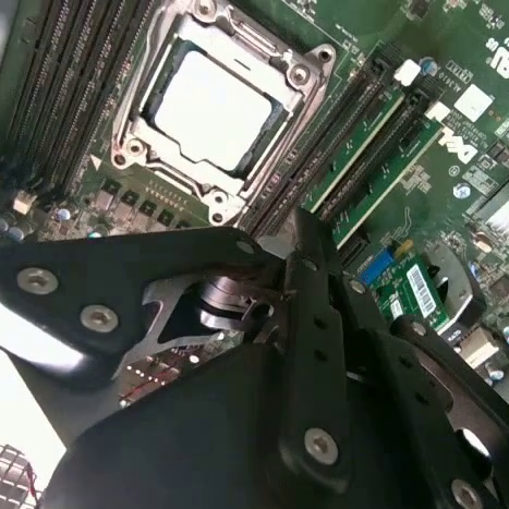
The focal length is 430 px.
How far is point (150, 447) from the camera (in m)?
0.06
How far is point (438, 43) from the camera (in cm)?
18.1
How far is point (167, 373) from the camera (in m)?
0.27
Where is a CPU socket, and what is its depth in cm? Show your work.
Pixel: (219, 100)
Endpoints: (183, 190), (253, 21)
Apparent size = √((253 - 183)² + (190 - 21)²) = 183 px
Real size ≈ 8.3 cm
Depth = focal length × real size / apparent size = 430 × 8.3 / 183 = 19.5 cm
